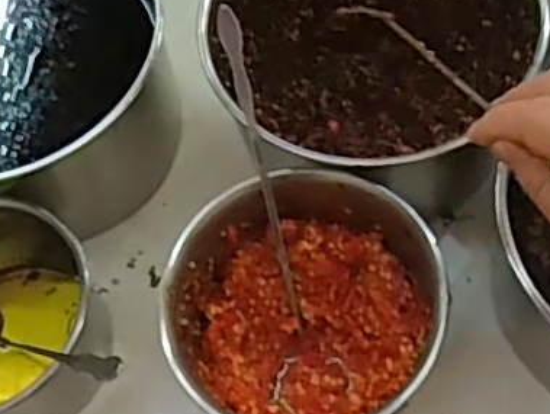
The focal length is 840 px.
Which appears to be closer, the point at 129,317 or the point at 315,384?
the point at 315,384

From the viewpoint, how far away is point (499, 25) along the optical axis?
0.57 meters

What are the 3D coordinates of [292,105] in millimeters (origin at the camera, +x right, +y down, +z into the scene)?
(13, -75, 621)

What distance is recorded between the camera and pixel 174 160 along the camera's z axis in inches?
25.40

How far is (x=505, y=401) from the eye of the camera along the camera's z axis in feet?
1.75

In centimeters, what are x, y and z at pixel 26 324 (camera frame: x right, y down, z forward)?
(-17.0, 8.1, 58.6)

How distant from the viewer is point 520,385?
53.5 centimetres

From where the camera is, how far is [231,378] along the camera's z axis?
1.710ft

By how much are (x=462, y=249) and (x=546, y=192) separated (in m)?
0.22

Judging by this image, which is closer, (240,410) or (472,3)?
(240,410)

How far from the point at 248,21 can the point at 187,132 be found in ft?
0.34

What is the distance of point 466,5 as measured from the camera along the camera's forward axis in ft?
1.90

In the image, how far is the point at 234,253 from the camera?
54.2 centimetres

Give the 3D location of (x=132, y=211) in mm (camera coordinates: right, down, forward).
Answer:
(-105, 3, 629)

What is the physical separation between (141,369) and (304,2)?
0.28 meters

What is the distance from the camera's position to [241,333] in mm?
533

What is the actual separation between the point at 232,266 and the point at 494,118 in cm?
21.9

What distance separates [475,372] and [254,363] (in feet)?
0.47

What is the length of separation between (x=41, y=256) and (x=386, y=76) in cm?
28.7

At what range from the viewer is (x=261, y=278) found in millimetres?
534
